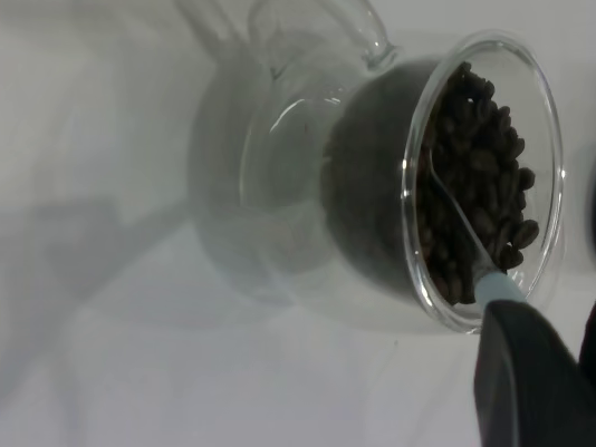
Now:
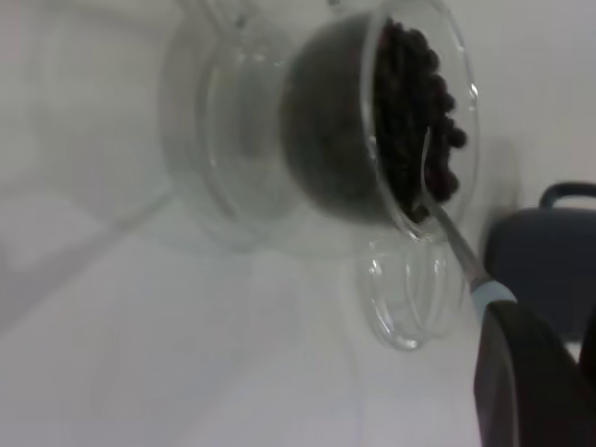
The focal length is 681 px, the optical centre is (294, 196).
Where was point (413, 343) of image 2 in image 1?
hidden
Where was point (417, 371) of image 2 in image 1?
hidden
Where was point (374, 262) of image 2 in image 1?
hidden
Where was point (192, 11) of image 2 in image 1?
[229, 55]
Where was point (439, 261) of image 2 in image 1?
hidden
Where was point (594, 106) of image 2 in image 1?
out of view
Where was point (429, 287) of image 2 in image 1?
hidden
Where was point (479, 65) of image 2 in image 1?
out of view
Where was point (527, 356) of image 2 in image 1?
on the gripper
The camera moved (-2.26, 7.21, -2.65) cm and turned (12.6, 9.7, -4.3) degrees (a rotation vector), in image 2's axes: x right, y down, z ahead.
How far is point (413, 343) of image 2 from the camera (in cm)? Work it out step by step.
In image 1: hidden, so can't triangulate
Estimated depth ≈ 40.0 cm
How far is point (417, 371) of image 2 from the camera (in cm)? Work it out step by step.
In image 1: hidden, so can't triangulate
Estimated depth ≈ 40.3 cm
